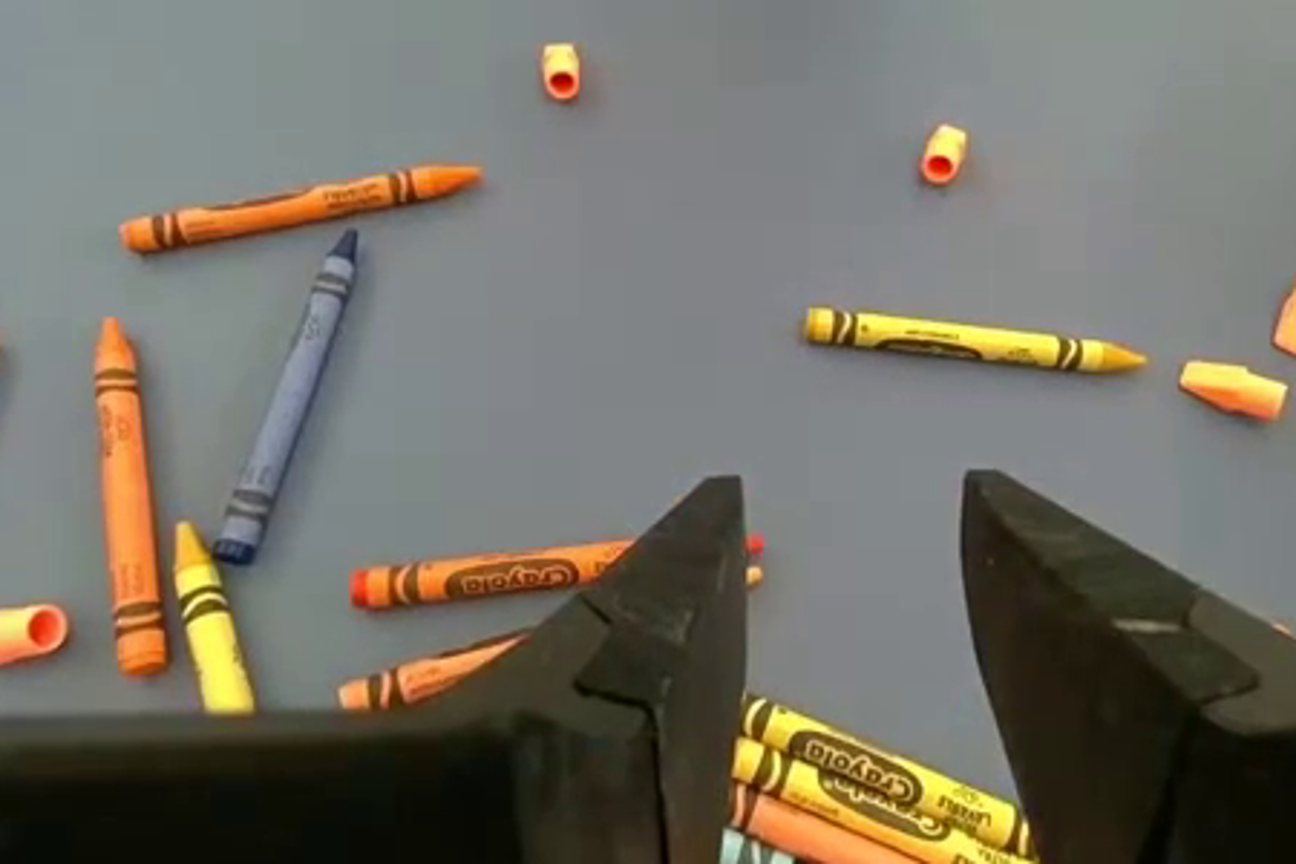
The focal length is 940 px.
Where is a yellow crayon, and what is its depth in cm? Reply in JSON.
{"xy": [963, 344], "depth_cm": 24.8}
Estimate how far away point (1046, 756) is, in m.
0.081
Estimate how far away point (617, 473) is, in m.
0.227
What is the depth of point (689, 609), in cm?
7.3
